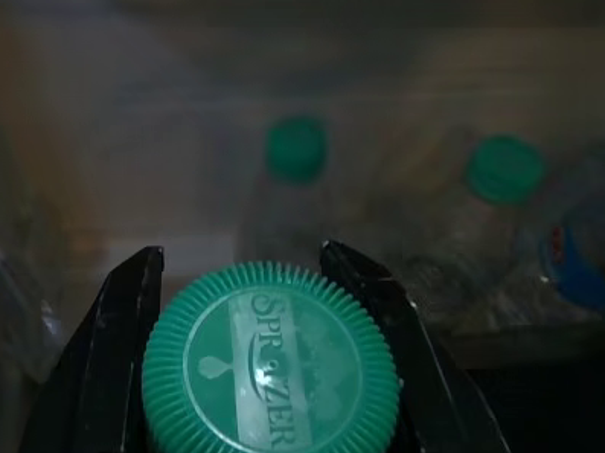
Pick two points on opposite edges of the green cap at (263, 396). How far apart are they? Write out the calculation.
Actual size ≈ 2.9 cm
Edges: (150, 434), (390, 354)
Apparent size = √((390 - 150)² + (434 - 354)²) = 253 px
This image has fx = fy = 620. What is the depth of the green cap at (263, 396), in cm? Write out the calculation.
Distance from the camera = focal length × actual size / apparent size = 620 × 2.9 / 253 = 7.1 cm
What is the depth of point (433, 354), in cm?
7.8
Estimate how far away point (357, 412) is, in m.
0.07
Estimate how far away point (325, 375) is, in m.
0.07
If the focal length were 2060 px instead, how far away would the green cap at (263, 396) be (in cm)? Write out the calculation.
Distance from the camera = focal length × actual size / apparent size = 2060 × 2.9 / 253 = 23.6 cm
